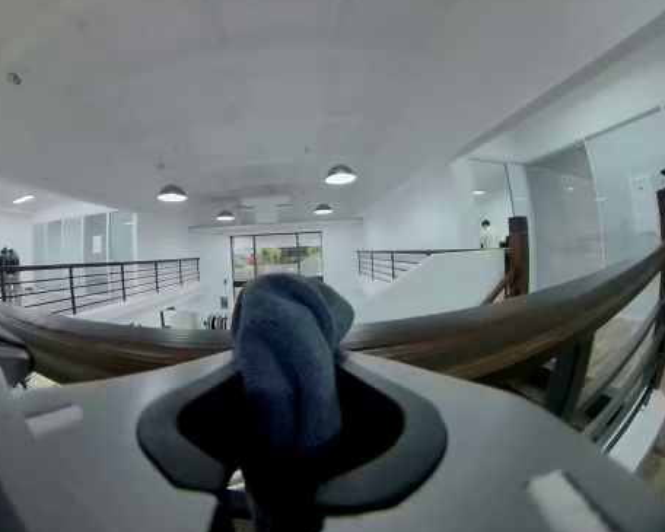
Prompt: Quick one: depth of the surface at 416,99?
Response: 2.74 metres

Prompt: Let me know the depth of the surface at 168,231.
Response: 5.36 metres

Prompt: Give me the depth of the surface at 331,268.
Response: 8.13 metres

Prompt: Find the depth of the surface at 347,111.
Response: 3.31 metres

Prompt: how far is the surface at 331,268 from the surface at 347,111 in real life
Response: 5.57 metres

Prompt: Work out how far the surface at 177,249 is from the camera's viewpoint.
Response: 5.94 metres

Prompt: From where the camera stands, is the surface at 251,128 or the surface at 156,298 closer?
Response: The surface at 251,128

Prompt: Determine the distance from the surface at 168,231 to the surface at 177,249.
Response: 0.79 metres

